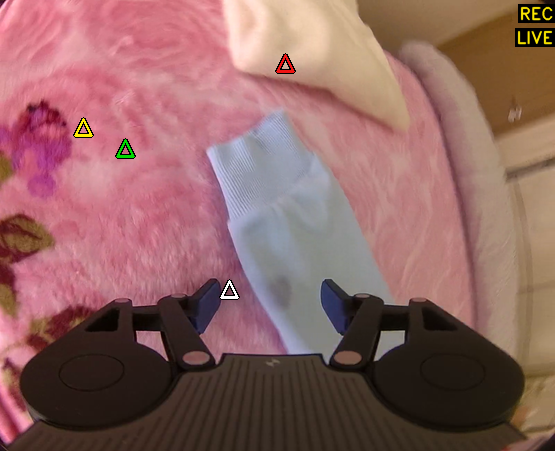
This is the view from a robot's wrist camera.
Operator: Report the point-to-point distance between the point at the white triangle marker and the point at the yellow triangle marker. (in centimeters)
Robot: 14.2
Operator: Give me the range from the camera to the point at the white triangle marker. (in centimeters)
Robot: 16.6
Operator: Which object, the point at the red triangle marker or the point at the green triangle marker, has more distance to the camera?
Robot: point at the red triangle marker
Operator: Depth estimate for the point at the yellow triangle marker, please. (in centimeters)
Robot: 11.8
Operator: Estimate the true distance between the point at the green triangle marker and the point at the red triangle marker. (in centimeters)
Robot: 14.3
